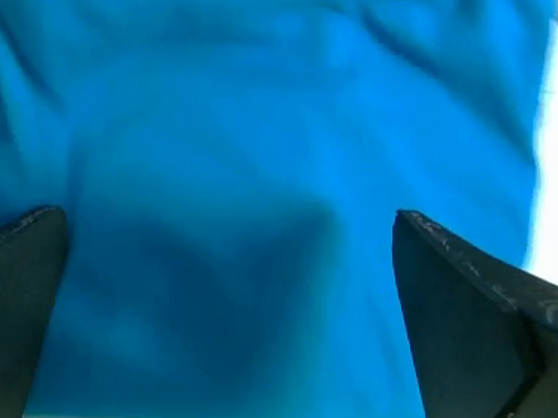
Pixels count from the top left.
Q: Compare the depth of the spot at (539, 256) and the spot at (276, 147). Which is farther? Tell me briefly.
A: The spot at (539, 256), I'd say.
Q: How far does the camera sit from the spot at (320, 0)? [centimeters] Tell me briefly.
A: 18 cm or so.
Q: Say how far the spot at (164, 350) is from the spot at (346, 285). [centimeters] Tell me briefly.
A: My estimate is 6 cm.
Q: depth check: the spot at (164, 350) beyond the spot at (490, 147)? (yes/no)
A: no
Q: So how far is the spot at (276, 147) from the spot at (490, 147)? [centimeters] Tell me briefly.
A: About 9 cm.
Q: Say which is more distant from the camera: the spot at (346, 285) or the spot at (57, 90). Tell me briefly.
A: That's the spot at (346, 285).
Q: Straight-line distance, the spot at (320, 0) to the spot at (57, 90)? [centimeters] Tell me briefly.
A: 9 cm or so.
